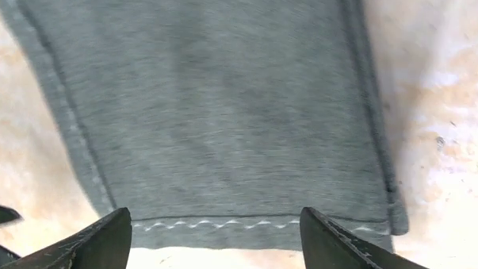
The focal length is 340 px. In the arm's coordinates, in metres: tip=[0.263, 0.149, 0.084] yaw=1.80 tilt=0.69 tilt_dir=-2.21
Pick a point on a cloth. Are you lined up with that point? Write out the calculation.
Cloth: pixel (204, 71)
Spot straight below the gripper: (274, 161)
Error right in the image ≈ -0.047 m
Error up in the image ≈ 0.051 m
Image right, in the arm's axes = (cos(yaw), sin(yaw)) = (cos(1.80), sin(1.80)) = (-0.227, 0.974)
Image up, in the arm's axes = (-sin(yaw), cos(yaw)) = (-0.974, -0.227)
Move = error right · image right + error up · image up = -0.047 · (-0.227, 0.974) + 0.051 · (-0.974, -0.227) = (-0.039, -0.057) m
Goal = tip + move = (0.263, 0.149) + (-0.039, -0.057) = (0.224, 0.092) m
Distance to move = √((-0.039)² + (-0.057)²) = 0.069 m
Lined up (within 0.02 m)? 0.069 ≥ 0.02, so no
